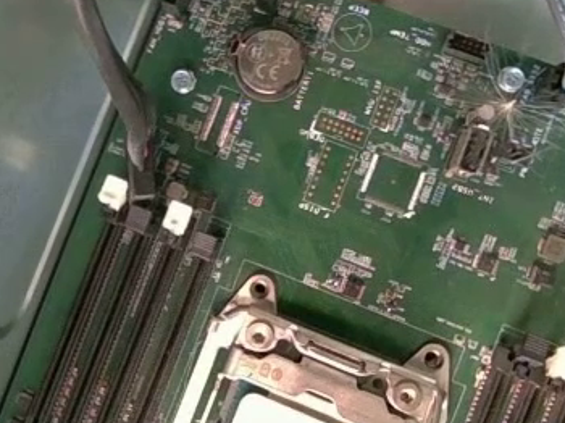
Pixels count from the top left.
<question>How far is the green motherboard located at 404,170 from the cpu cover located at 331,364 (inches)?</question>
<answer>approximately 2.4in</answer>
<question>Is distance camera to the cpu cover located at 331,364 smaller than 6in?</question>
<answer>no</answer>
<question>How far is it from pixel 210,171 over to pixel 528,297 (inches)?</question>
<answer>approximately 4.0in</answer>
